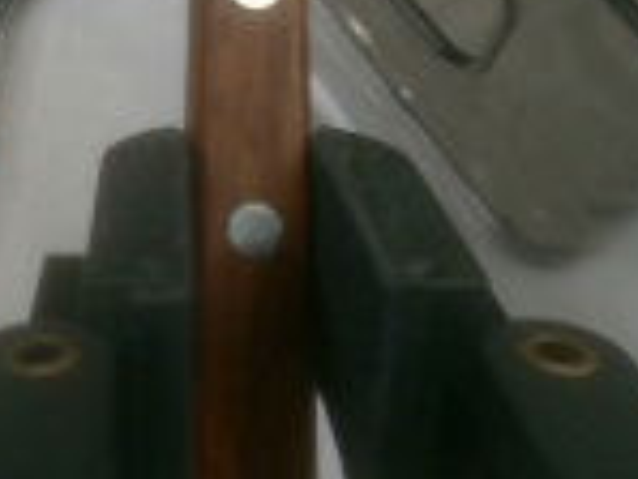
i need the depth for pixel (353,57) 20.6 centimeters
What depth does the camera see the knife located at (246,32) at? 8.9 centimeters
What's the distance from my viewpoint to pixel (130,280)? 7.0 centimeters
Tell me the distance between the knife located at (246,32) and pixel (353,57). 12.0 centimeters
